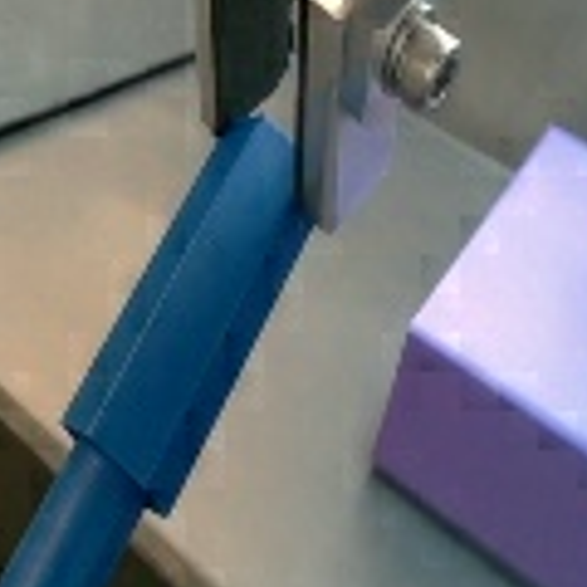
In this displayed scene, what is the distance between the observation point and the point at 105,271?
34.1 cm

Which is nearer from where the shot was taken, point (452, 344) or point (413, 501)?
point (452, 344)

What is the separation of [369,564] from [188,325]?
0.550 feet

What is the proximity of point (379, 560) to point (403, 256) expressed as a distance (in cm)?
17.6

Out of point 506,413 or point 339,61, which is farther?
point 506,413

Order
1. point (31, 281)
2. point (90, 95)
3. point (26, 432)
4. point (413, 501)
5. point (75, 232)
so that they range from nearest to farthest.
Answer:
point (26, 432), point (413, 501), point (31, 281), point (75, 232), point (90, 95)

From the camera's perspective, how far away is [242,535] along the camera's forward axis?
262 mm

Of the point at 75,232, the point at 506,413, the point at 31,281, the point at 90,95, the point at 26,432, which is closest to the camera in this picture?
the point at 26,432

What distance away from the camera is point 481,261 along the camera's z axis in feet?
1.055

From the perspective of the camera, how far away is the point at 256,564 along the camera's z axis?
25.6cm

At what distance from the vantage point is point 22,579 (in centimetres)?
11.0

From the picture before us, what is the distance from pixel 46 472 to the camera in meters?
0.196

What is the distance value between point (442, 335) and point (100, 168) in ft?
0.685

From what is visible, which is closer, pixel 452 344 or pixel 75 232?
pixel 452 344

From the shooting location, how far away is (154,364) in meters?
0.119

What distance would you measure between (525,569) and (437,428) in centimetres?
4.9

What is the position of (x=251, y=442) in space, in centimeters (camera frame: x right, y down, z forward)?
(-1.6, 4.3, 29.5)

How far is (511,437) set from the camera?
267 millimetres

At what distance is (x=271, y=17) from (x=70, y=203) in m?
0.259

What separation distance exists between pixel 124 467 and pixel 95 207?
274 millimetres

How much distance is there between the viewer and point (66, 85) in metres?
0.429

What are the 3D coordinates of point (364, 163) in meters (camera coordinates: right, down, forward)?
(0.011, -0.016, 0.126)

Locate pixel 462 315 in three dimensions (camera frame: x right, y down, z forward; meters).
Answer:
(0.062, 0.006, 0.288)
